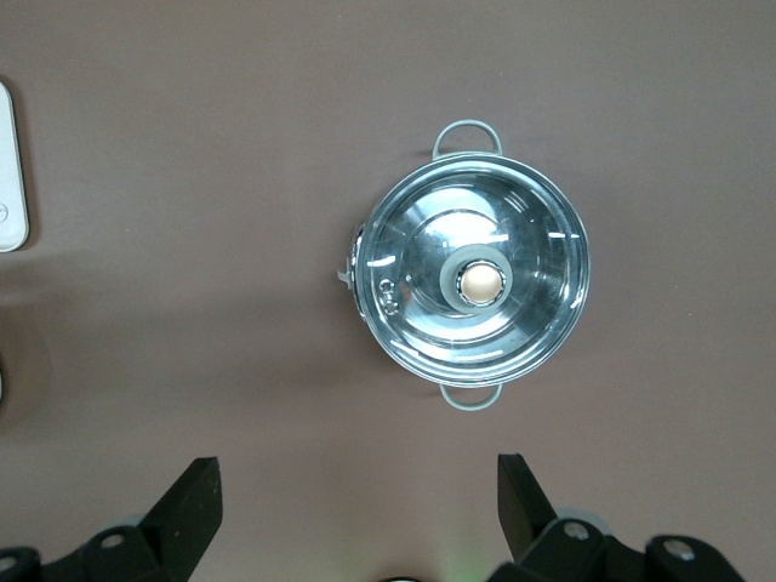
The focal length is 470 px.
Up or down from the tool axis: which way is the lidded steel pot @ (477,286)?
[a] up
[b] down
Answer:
a
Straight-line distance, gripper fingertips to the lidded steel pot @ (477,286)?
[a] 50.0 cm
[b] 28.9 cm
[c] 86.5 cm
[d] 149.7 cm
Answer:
b
